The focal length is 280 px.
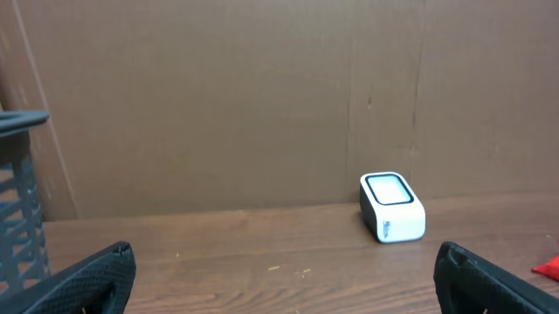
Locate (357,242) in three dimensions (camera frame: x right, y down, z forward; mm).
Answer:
(140, 154, 517)

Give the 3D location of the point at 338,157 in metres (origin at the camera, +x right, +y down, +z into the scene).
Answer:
(0.129, -0.001, 0.638)

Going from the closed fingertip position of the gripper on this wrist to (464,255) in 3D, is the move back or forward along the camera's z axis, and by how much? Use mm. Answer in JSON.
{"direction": "back", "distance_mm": 17}

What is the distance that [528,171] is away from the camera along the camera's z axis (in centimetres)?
65.3

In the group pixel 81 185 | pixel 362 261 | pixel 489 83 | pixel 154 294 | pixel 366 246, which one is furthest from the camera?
pixel 81 185

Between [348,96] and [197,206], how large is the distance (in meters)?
0.430

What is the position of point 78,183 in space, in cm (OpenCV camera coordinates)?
(-49.0, 6.2, 67.8)

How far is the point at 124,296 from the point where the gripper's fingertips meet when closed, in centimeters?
5.0

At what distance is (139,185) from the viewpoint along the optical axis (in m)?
0.672

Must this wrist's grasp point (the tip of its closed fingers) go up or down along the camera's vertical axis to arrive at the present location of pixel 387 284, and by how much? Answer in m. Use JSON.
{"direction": "down", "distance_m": 0.153}

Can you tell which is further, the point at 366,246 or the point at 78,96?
the point at 78,96

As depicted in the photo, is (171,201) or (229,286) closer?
(229,286)

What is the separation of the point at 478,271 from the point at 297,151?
0.564 metres

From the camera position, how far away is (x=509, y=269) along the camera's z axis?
1.399 feet

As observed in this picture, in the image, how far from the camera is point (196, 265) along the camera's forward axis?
47.7 cm

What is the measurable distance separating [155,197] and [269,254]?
344mm

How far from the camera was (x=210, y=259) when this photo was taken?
49.1cm

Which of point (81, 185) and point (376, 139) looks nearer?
point (376, 139)

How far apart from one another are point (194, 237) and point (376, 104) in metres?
0.461

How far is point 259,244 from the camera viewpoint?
0.525 metres

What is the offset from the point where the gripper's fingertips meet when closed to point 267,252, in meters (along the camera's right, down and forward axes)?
(-0.022, 0.134, 0.406)

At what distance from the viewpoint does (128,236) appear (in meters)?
0.570

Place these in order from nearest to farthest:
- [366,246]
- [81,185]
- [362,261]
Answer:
1. [362,261]
2. [366,246]
3. [81,185]

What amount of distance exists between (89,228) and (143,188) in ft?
0.443

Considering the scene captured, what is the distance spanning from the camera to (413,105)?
0.602m

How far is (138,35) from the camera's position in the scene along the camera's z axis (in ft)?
1.850

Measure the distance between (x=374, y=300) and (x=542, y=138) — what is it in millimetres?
570
